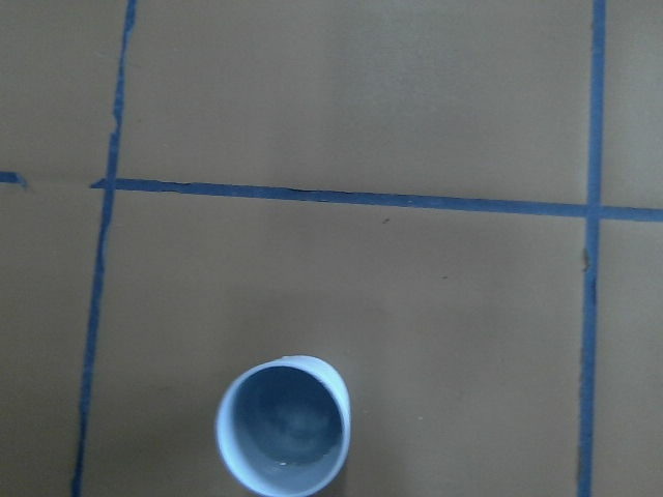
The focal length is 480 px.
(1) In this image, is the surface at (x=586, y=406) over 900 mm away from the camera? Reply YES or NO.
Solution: NO
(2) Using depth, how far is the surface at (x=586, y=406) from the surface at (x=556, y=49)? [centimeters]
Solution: 28.5 cm
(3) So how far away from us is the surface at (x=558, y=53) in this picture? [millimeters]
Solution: 391 mm
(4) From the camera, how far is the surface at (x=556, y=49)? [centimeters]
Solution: 39.2 cm
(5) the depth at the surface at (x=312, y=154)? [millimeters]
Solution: 406 mm
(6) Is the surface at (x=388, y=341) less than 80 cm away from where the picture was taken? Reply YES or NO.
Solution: YES
